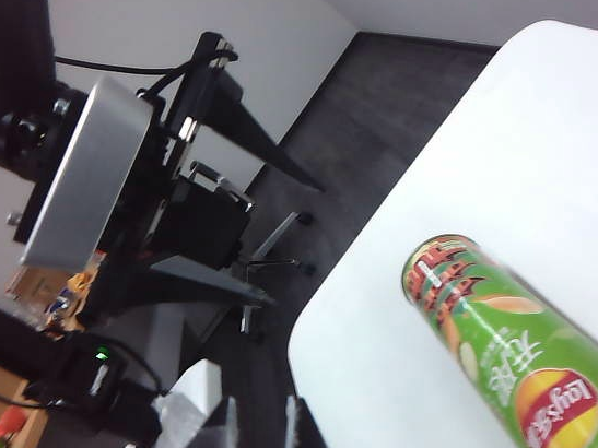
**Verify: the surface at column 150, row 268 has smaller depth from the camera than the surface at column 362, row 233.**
Yes.

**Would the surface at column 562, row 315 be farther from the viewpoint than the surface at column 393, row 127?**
No.

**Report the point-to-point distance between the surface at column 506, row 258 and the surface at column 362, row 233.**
23.0 cm.

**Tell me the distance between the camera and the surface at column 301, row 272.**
229.4 cm.

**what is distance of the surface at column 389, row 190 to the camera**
201.0 cm.

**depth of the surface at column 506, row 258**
39.2 cm.

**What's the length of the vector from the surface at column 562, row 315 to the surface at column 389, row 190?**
170.6 cm.

